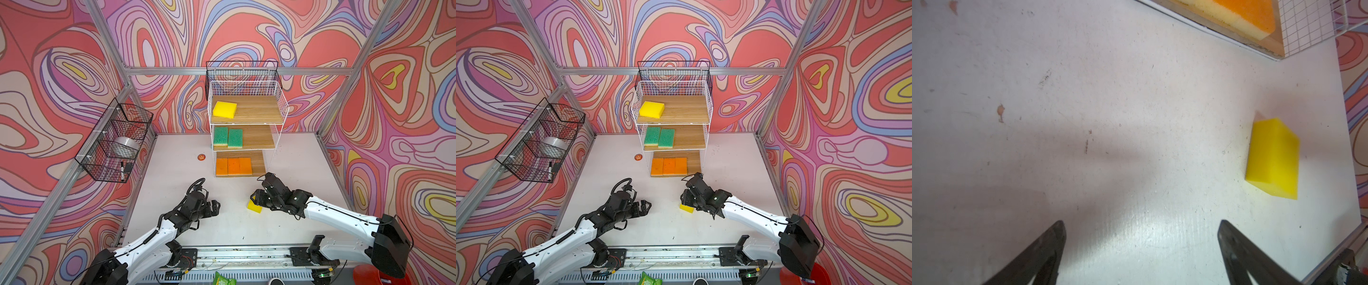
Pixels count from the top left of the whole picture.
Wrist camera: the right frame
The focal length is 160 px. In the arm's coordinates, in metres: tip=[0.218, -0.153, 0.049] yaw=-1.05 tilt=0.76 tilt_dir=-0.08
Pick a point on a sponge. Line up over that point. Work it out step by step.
Sponge: pixel (1273, 158)
Where the gripper would land: (1115, 213)
Offset right in the image ≈ 0.194 m
Offset up in the image ≈ 0.042 m
Image right, in the arm's axes = (cos(yaw), sin(yaw)) = (cos(-1.05), sin(-1.05)) = (0.498, -0.867)
Image up, in the arm's axes = (-sin(yaw), cos(yaw)) = (0.867, 0.498)
Move = offset right × image right + offset up × image up = 0.194 × (0.498, -0.867) + 0.042 × (0.867, 0.498) = (0.133, -0.147) m
New position = tip + move = (0.218, -0.153) + (0.133, -0.147) = (0.351, -0.300) m
Length of the move = √(0.133² + (-0.147)²) = 0.198 m
Lined up to begin with (within 0.02 m)? 0.198 ≥ 0.02, so no
